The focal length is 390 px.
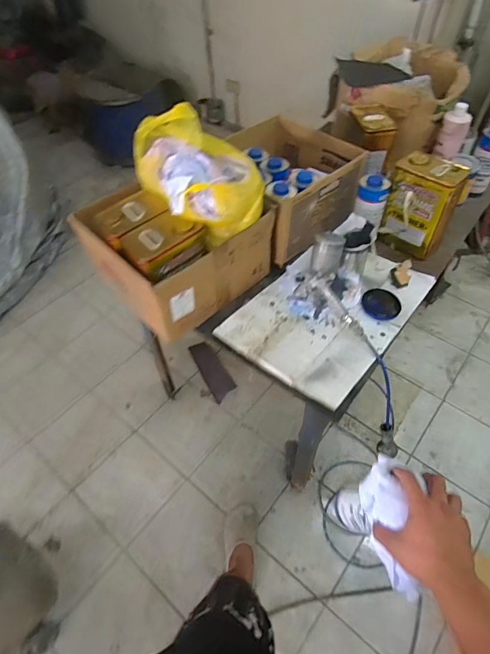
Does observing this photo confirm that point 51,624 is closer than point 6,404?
Yes

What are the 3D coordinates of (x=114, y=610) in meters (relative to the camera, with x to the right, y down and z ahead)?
(-0.399, 0.869, 1.188)

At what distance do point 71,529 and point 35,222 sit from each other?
4.597 ft

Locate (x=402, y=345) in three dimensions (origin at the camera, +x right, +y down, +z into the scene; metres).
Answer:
(0.722, 0.087, 1.779)

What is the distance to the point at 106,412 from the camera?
62.56 inches

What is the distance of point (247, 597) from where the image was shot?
0.721 m

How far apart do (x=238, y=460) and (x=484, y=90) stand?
2207 mm

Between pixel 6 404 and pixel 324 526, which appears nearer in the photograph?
pixel 324 526

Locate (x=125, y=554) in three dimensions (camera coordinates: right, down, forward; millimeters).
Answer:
(-393, 749, 1274)

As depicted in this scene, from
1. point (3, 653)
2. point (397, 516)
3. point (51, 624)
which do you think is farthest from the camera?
point (51, 624)

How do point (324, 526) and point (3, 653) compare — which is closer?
point (3, 653)

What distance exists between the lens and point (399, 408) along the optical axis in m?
1.614

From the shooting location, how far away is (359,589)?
120.1 centimetres

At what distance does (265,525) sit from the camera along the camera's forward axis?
1.320 meters

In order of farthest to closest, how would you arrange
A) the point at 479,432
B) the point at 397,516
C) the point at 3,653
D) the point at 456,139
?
the point at 479,432 > the point at 456,139 > the point at 3,653 > the point at 397,516

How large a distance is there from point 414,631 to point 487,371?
3.447 feet

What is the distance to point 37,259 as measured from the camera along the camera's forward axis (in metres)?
2.037

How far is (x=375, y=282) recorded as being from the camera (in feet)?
3.571

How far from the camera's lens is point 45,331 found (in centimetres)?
187.3

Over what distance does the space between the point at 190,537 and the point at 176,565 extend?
0.088 metres

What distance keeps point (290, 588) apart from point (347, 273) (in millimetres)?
989

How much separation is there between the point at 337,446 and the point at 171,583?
2.389 ft

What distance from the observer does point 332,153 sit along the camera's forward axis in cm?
123.8
